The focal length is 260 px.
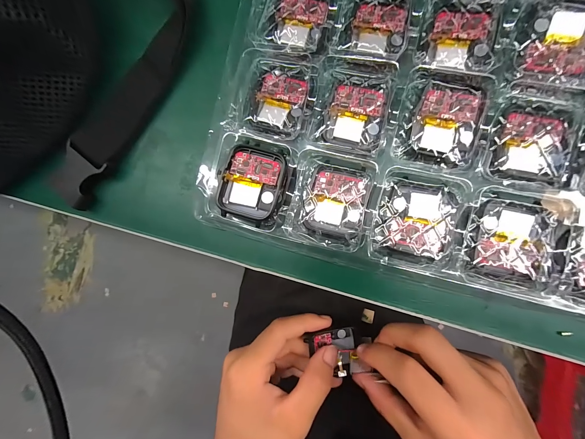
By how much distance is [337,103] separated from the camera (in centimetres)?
16.3

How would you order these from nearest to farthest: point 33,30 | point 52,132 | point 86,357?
point 33,30 → point 52,132 → point 86,357

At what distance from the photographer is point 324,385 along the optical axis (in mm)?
191

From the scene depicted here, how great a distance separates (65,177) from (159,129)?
75 millimetres

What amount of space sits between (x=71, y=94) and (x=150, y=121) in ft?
0.178

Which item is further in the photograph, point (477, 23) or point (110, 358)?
point (110, 358)

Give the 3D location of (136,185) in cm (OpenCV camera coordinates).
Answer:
(-11.3, -2.5, 18.7)

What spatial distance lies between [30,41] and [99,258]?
0.972 meters

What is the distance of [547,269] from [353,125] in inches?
5.19

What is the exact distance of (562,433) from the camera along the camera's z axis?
63.7 cm

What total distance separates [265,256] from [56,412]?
0.400ft

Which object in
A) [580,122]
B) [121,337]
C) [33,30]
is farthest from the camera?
[121,337]

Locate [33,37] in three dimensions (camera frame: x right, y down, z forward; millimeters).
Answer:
(-159, -112, 158)

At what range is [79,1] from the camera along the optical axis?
0.174m

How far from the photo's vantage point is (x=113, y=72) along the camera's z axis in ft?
0.615

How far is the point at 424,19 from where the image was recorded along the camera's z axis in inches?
5.95

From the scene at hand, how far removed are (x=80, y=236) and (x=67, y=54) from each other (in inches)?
39.59

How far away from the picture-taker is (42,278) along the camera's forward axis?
3.045 ft

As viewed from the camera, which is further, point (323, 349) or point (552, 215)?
point (323, 349)

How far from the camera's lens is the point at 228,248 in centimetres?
18.0

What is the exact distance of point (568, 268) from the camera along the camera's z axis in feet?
0.440

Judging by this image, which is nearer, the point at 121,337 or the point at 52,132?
the point at 52,132

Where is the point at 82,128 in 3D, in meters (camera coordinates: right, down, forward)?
(-0.153, -0.066, 0.188)
